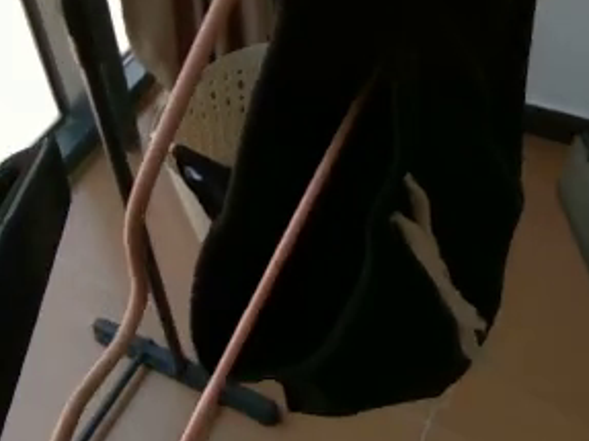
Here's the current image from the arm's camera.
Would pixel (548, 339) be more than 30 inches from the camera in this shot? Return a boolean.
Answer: True
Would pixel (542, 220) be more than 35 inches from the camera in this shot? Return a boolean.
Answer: True
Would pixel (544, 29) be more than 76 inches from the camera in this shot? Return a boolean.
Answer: False
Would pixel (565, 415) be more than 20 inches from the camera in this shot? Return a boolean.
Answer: True
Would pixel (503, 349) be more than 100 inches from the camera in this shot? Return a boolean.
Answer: False
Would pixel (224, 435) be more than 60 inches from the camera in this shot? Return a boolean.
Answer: False
